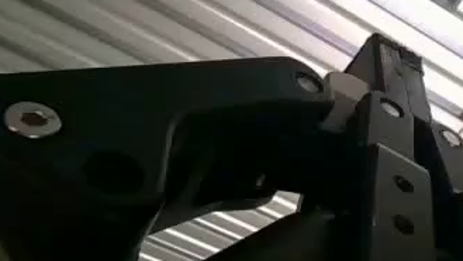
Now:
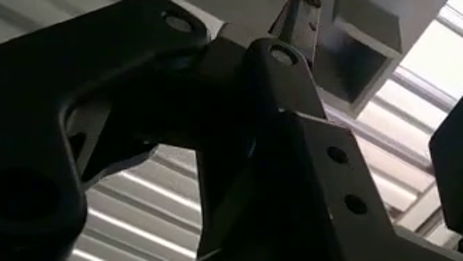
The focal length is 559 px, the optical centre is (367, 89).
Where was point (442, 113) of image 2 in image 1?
out of view
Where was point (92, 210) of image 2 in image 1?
hidden
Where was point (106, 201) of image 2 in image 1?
hidden
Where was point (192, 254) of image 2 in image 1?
hidden
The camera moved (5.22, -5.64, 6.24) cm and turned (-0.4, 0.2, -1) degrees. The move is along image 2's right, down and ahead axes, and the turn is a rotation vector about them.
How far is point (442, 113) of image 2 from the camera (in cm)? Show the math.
Same point in image 1: out of view, so can't triangulate
Depth by eye ≈ 30.0 cm
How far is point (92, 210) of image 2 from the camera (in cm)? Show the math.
Same point in image 1: hidden, so can't triangulate
Depth by eye ≈ 33.2 cm
